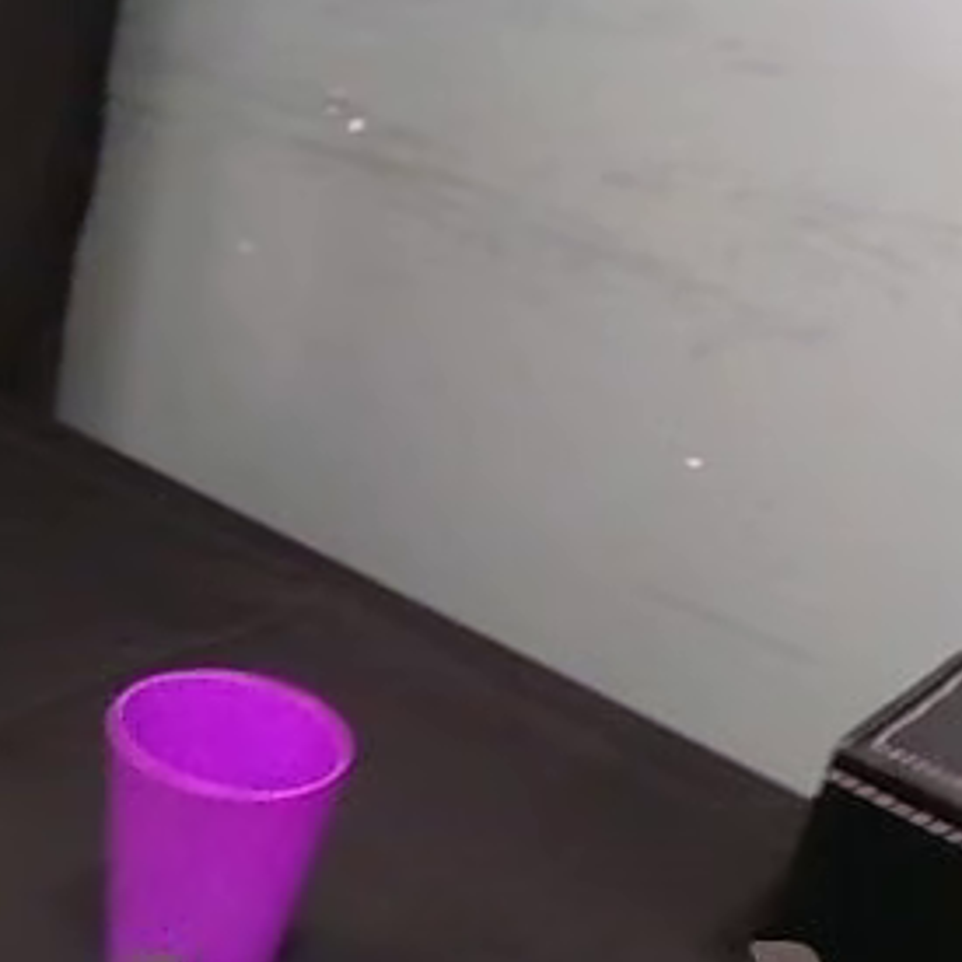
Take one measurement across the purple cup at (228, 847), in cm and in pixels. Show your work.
Physical size ≈ 5.7 cm
Opposite edges: (109, 801), (305, 878)
Size in the image = √((305 − 109)² + (878 − 801)²) = 211 px
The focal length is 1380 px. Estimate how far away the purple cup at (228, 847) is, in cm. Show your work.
Distance = focal length × physical size / size in the image = 1380 × 5.7 / 211 = 37.3 cm
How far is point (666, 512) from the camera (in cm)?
86.7
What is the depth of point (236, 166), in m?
1.045
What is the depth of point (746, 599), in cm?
84.3
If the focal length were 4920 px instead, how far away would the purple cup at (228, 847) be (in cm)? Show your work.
Distance = focal length × physical size / size in the image = 4920 × 5.7 / 211 = 132.9 cm
